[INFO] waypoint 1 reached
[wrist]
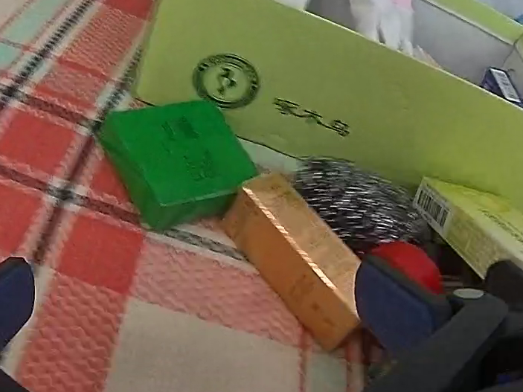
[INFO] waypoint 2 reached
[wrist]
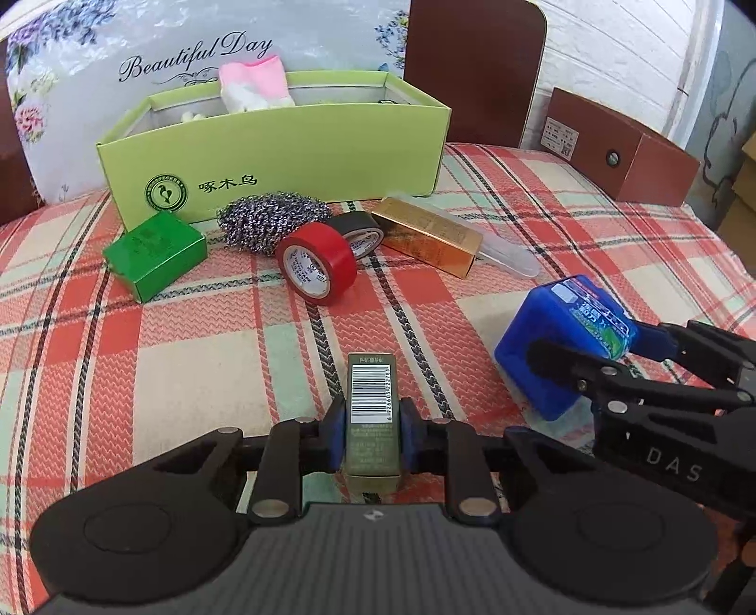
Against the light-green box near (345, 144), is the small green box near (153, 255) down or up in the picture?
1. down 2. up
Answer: 1.
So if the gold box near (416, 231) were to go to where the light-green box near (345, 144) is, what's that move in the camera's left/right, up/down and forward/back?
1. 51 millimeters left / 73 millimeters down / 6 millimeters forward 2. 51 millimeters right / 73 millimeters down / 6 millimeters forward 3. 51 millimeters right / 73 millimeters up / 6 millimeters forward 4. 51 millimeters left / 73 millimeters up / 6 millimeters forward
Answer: 4.
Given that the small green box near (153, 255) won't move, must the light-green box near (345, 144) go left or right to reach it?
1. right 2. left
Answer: 2.
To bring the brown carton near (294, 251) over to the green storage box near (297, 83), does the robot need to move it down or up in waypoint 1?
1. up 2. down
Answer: 1.
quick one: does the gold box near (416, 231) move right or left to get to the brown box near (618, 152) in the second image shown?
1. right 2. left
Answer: 1.
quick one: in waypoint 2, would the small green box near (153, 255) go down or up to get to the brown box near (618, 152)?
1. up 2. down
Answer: 1.
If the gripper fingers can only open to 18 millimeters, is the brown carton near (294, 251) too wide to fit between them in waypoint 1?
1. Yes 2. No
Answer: 1.
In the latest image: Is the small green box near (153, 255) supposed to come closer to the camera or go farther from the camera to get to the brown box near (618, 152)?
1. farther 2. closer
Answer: 1.
